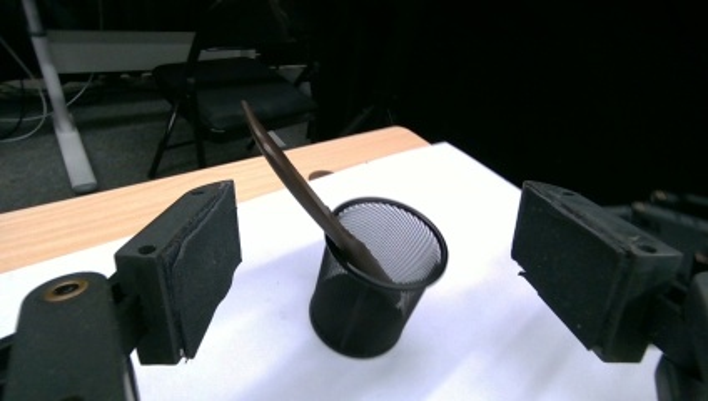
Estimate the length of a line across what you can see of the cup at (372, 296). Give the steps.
Physical size ≈ 12.6 cm
Edge pixels: (355, 355), (400, 203)
Apparent size = √((400 - 355)² + (355 - 203)²) = 159 px
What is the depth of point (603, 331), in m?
0.075
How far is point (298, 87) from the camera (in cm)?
123.2
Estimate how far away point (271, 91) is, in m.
1.124
